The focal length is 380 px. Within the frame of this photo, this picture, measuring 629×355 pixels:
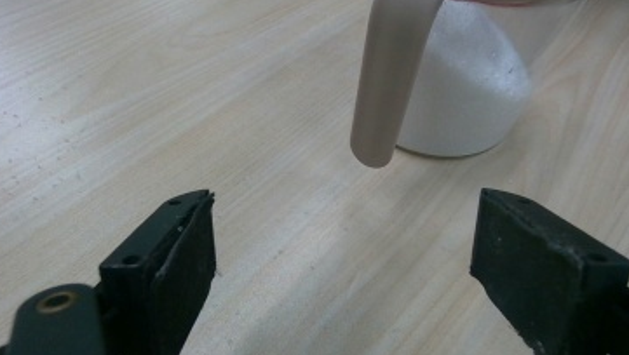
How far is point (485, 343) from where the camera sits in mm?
128

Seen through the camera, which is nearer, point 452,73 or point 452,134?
point 452,73

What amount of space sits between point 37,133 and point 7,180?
0.03 meters

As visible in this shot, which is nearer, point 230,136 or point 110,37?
point 230,136

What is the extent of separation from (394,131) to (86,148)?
0.15 m

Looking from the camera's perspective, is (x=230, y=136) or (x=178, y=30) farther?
(x=178, y=30)

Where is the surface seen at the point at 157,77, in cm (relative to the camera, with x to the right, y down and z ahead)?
(-8.8, -5.7, 21.4)

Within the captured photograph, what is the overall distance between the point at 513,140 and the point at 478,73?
61 mm

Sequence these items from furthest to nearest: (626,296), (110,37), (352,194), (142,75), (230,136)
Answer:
1. (110,37)
2. (142,75)
3. (230,136)
4. (352,194)
5. (626,296)

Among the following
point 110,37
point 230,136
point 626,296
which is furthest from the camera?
point 110,37

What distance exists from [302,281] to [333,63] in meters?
0.14

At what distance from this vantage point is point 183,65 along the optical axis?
22.1 cm

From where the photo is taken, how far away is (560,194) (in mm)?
167

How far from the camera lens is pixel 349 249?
0.15 m

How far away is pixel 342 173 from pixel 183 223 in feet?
0.33

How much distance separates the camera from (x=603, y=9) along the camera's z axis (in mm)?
266

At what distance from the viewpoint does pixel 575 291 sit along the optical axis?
65 millimetres

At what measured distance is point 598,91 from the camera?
0.21 meters

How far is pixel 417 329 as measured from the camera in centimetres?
13.1

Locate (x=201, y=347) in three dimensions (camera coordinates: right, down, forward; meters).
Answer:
(-0.038, 0.057, 0.126)

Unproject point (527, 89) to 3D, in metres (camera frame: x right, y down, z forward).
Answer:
(0.093, -0.038, 0.164)

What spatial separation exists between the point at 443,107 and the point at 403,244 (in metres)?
0.06

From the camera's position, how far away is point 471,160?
0.18m
